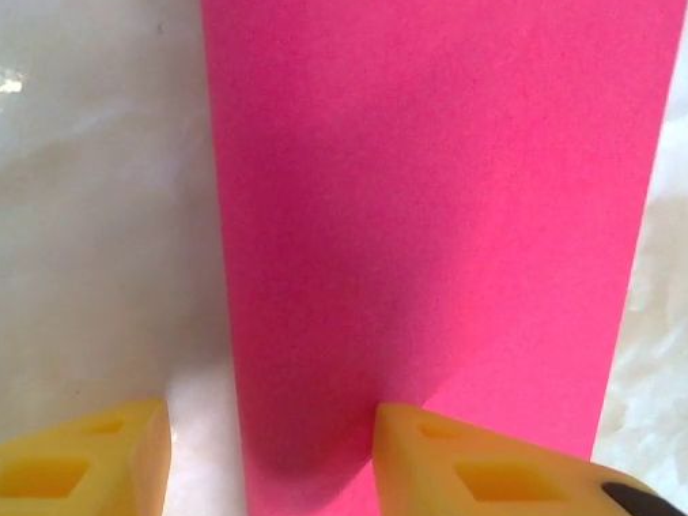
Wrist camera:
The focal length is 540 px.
1. Give the distance from the end effector fingertips to the paper near (428, 157).
0.053 m
